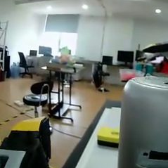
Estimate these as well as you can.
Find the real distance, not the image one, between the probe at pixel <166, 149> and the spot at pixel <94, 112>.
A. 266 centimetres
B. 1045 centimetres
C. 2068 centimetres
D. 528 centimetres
A. 266 centimetres
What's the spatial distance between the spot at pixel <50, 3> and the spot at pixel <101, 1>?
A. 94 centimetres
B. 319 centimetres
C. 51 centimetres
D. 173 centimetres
D. 173 centimetres
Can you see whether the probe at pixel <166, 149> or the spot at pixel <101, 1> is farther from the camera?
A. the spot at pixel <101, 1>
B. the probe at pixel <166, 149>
A. the spot at pixel <101, 1>
